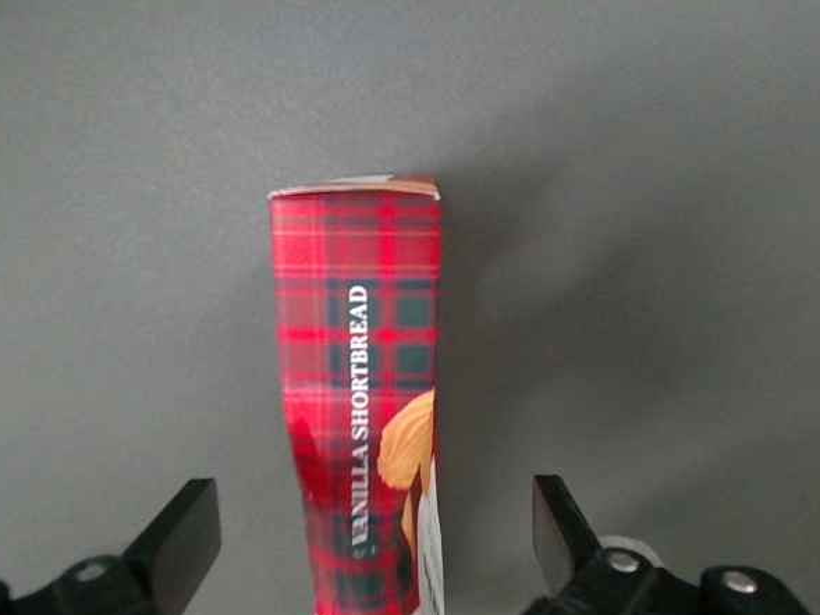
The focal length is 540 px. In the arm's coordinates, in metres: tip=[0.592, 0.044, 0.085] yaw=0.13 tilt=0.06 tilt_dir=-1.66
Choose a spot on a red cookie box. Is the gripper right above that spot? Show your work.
Red cookie box: at (358, 413)
Going straight down, the gripper lands at: (371, 480)
Gap right in the image ≈ 0.000 m
Gap up in the image ≈ 0.034 m
Image right, in the arm's axes = (cos(yaw), sin(yaw)) = (cos(0.13), sin(0.13)) = (0.992, 0.130)
Image up, in the arm's axes = (-sin(yaw), cos(yaw)) = (-0.130, 0.992)
Move = gap right × image right + gap up × image up = 0.000 × (0.992, 0.130) + 0.034 × (-0.130, 0.992) = (-0.004, 0.034) m
Target = tip + move = (0.592, 0.044) + (-0.004, 0.034) = (0.588, 0.078) m
Distance to move = √((-0.004)² + 0.034²) = 0.034 m
Lined up (within 0.02 m)? 0.034 ≥ 0.02, so no
